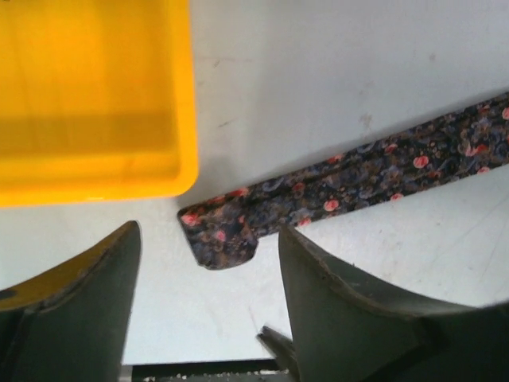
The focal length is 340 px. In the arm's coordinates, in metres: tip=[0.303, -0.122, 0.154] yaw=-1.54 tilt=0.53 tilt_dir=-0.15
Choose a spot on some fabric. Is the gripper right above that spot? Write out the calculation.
Fabric: pixel (490, 134)
Spot straight below the gripper: (195, 174)
Gap right in the picture ≈ 0.264 m
Gap up in the picture ≈ 0.010 m
Picture right, in the arm's axes = (cos(yaw), sin(yaw)) = (cos(-1.54), sin(-1.54)) = (0.031, -1.000)
Picture up, in the arm's axes = (-sin(yaw), cos(yaw)) = (1.000, 0.031)
Move = gap right * picture right + gap up * picture up = 0.264 * (0.031, -1.000) + 0.010 * (1.000, 0.031) = (0.018, -0.264) m
Goal = tip + move = (0.303, -0.122) + (0.018, -0.264) = (0.321, -0.386) m
Distance to move = sqrt(0.018^2 + (-0.264)^2) = 0.265 m
Lined up (within 0.02 m)? 0.265 >= 0.02, so no
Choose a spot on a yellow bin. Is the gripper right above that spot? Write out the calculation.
Yellow bin: pixel (33, 91)
Spot straight below the gripper: (195, 174)
Gap right in the picture ≈ -0.116 m
Gap up in the picture ≈ 0.051 m
Picture right, in the arm's axes = (cos(yaw), sin(yaw)) = (cos(-1.54), sin(-1.54)) = (0.031, -1.000)
Picture up, in the arm's axes = (-sin(yaw), cos(yaw)) = (1.000, 0.031)
Move = gap right * picture right + gap up * picture up = -0.116 * (0.031, -1.000) + 0.051 * (1.000, 0.031) = (0.047, 0.118) m
Goal = tip + move = (0.303, -0.122) + (0.047, 0.118) = (0.350, -0.004) m
Distance to move = sqrt(0.047^2 + 0.118^2) = 0.127 m
Lined up (within 0.02 m)? 0.127 >= 0.02, so no
